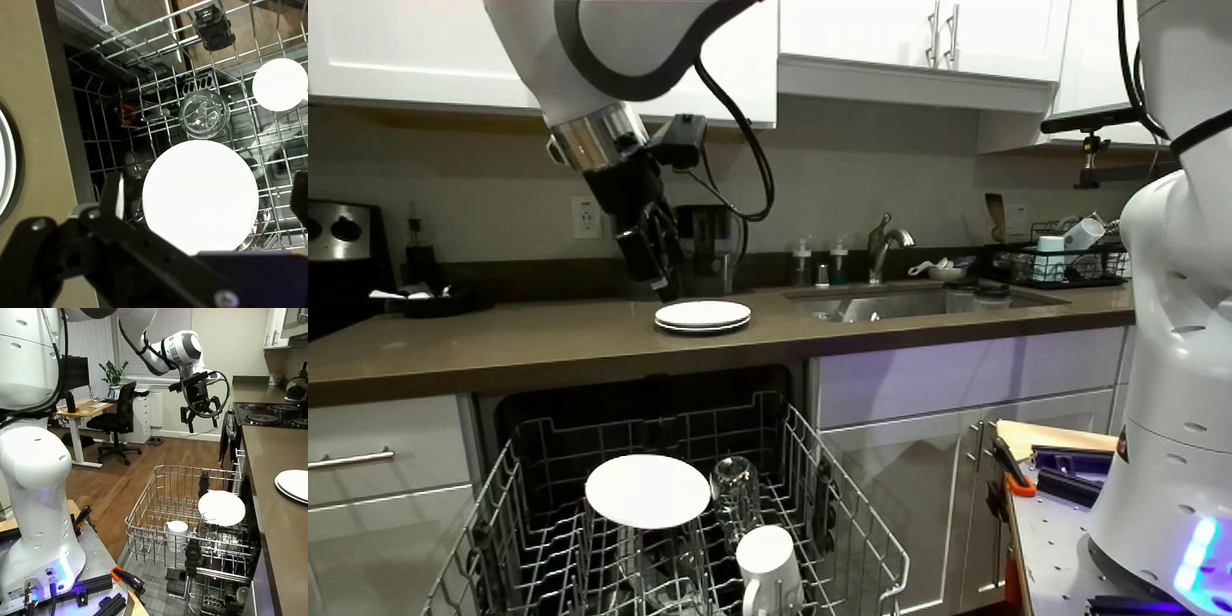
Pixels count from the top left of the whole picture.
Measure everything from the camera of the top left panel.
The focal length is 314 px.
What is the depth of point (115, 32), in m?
0.622
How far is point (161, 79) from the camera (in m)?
0.692
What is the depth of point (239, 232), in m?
0.500
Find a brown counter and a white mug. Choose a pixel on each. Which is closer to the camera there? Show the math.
Brown counter: at (46, 141), depth ~ 38.4 cm
White mug: at (281, 84), depth ~ 49.5 cm
Comparison: 38.4 < 49.5
Closer to the camera: brown counter
